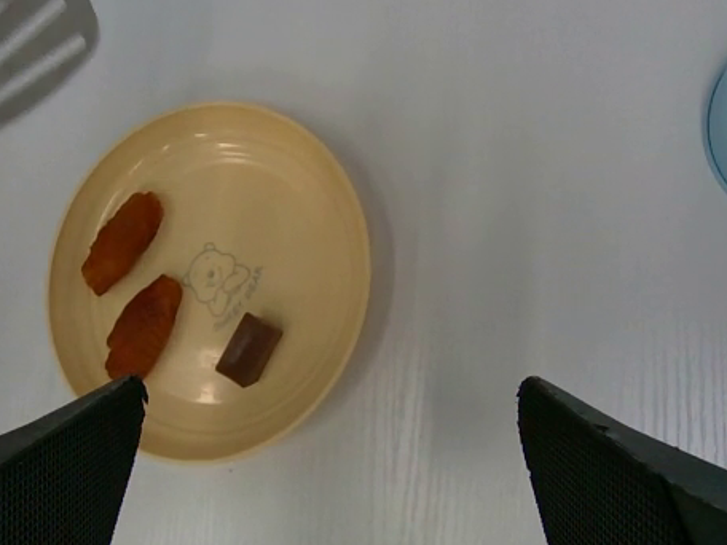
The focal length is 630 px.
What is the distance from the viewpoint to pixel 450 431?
0.310 meters

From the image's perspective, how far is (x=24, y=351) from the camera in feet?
1.277

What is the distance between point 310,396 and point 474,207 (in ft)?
0.418

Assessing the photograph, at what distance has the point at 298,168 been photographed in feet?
1.131

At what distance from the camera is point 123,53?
0.407 metres

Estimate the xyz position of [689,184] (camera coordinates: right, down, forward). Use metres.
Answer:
(0.153, -0.042, 0.300)

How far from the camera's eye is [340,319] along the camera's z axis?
1.065ft

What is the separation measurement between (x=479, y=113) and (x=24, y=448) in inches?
11.32

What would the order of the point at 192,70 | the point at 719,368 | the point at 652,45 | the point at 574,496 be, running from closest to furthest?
the point at 574,496 < the point at 719,368 < the point at 652,45 < the point at 192,70

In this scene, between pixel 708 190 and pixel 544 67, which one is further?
pixel 544 67

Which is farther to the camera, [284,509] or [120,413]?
[284,509]

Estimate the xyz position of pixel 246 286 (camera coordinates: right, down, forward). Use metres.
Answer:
(-0.066, 0.008, 0.349)

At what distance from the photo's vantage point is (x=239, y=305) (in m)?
0.348

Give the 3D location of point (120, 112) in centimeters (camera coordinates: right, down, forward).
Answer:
(-15.7, -10.3, 40.0)

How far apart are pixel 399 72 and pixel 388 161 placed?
5.1 cm

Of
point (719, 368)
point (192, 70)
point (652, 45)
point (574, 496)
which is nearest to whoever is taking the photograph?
point (574, 496)

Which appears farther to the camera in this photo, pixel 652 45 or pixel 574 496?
pixel 652 45

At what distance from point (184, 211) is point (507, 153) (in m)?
0.187

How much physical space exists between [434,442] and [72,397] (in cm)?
22.3

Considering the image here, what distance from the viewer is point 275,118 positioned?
1.105 ft

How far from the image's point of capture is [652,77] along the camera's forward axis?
1.027 feet

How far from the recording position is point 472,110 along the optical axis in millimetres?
335

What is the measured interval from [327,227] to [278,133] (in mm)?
59
